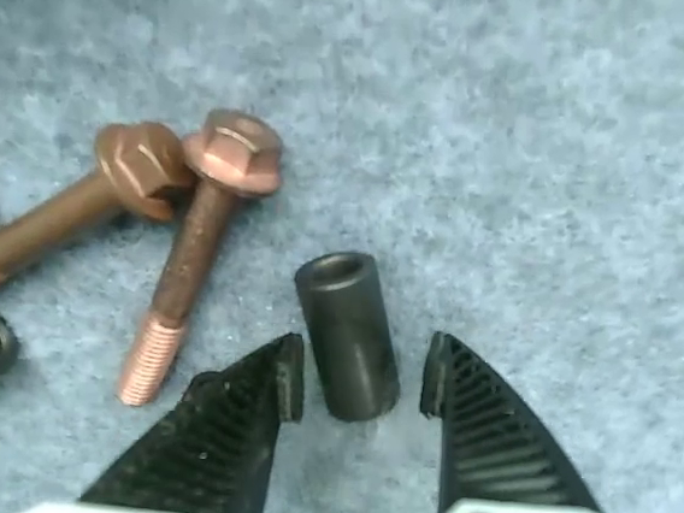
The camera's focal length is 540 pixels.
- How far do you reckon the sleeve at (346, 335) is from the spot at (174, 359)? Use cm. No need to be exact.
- The actual distance between the sleeve at (346, 335) and the spot at (174, 359) is close to 5 cm.
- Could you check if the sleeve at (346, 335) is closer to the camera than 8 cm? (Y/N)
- N
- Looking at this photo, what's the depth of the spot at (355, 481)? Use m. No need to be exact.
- The spot at (355, 481) appears at a camera distance of 0.15 m.
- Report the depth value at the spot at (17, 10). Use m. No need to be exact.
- The spot at (17, 10) is at a depth of 0.10 m.
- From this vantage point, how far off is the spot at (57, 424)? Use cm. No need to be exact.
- From the viewpoint of this photo, the spot at (57, 424) is 14 cm away.
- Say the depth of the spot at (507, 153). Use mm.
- The spot at (507, 153) sits 110 mm from the camera.
